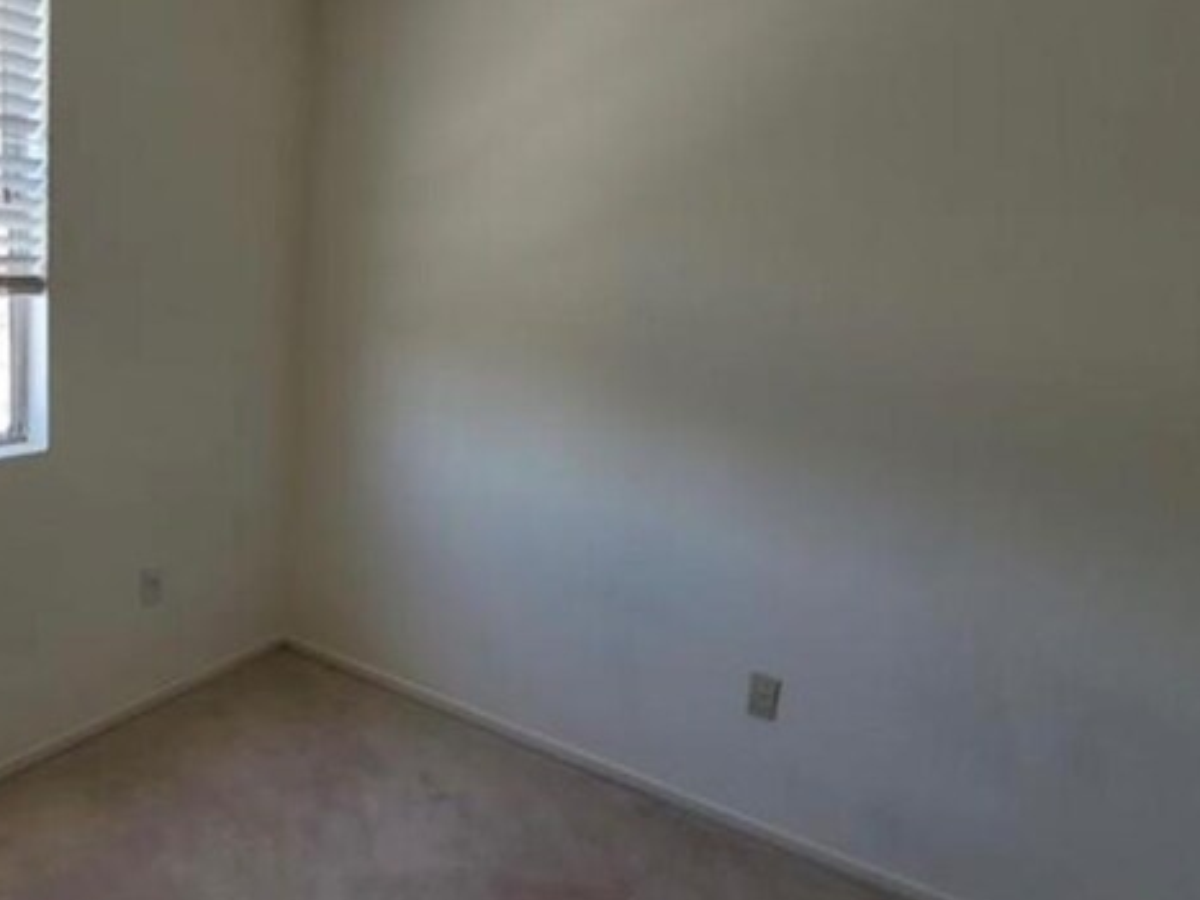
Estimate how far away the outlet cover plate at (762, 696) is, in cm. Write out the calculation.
Edges: (764, 672), (764, 722)
True size ≈ 12.4 cm
Size in pixels = 722 − 672 = 50 px
Focal length ≈ 920 px
Depth = focal length × true size / size in pixels = 920 × 12.4 / 50 = 228.2 cm
